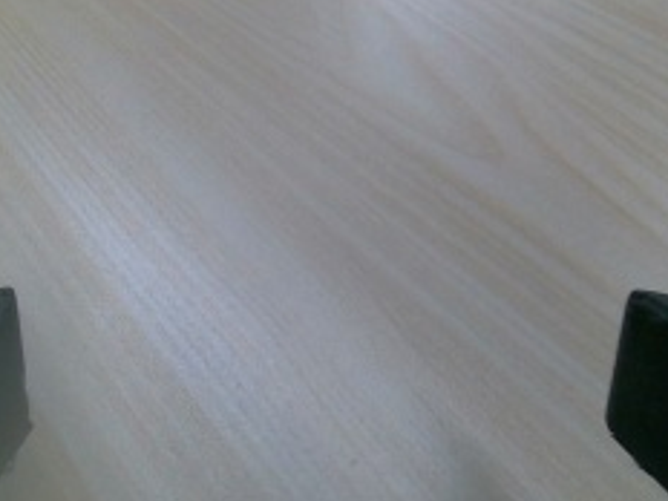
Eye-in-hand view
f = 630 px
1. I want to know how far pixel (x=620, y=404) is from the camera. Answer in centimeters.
9.9 cm
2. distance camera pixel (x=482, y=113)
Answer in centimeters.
18.6 cm
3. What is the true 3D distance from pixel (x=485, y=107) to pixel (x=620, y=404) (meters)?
0.109 m
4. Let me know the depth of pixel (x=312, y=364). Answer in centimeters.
13.8 cm
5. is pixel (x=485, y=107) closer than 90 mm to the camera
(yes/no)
No
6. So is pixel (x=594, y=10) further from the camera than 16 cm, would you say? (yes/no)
Yes
